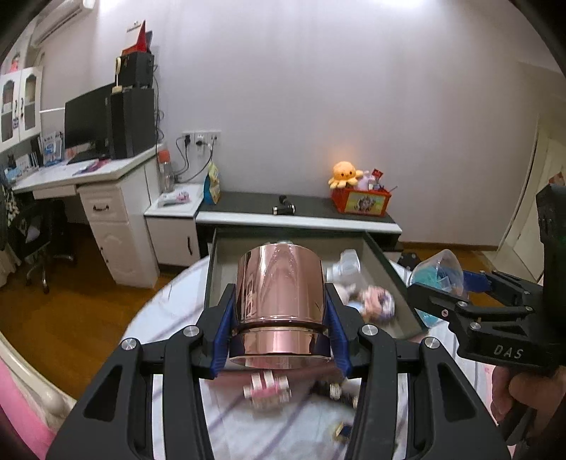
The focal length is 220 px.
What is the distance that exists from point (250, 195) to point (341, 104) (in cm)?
80.7

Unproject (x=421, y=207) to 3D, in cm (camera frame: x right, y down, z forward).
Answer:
(119.8, -20.9, 152.3)

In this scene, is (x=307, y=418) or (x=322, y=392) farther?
(x=322, y=392)

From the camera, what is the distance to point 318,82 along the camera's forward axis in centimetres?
103.4

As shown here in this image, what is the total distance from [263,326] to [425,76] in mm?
1753

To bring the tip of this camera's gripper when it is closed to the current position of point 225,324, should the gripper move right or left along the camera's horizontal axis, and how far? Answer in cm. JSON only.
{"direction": "left", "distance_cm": 2.2}

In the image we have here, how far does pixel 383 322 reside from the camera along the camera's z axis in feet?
0.93

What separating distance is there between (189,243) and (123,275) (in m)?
0.49

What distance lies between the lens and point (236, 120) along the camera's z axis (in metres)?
1.15

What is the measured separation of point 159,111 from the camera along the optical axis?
1.06 m

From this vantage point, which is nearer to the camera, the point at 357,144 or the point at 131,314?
the point at 131,314

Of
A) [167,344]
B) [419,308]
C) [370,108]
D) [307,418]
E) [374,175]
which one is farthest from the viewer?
[374,175]

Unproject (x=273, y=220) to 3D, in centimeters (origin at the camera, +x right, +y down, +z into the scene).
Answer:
(-2.3, -6.1, 111.0)

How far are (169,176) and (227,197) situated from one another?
0.40 meters

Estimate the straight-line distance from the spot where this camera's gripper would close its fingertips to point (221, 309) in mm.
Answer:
46

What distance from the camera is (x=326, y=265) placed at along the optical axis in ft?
1.29

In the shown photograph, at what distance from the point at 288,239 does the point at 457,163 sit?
1.86m

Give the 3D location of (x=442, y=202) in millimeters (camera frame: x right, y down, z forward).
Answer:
(1436, -269, 1499)

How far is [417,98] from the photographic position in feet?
3.45

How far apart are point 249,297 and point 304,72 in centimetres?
132.3

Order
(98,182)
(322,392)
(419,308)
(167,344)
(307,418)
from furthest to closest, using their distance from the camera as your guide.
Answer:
(98,182) → (322,392) → (307,418) → (419,308) → (167,344)

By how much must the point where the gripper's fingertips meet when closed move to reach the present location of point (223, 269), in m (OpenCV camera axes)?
(-0.092, 0.027, 0.228)

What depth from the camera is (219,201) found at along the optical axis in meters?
1.25

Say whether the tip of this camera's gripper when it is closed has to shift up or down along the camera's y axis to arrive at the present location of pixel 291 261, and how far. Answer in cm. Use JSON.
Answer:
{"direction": "up", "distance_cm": 2.2}

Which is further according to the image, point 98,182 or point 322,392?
point 98,182

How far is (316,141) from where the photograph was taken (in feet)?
4.08

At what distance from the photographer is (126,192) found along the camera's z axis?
2.747ft
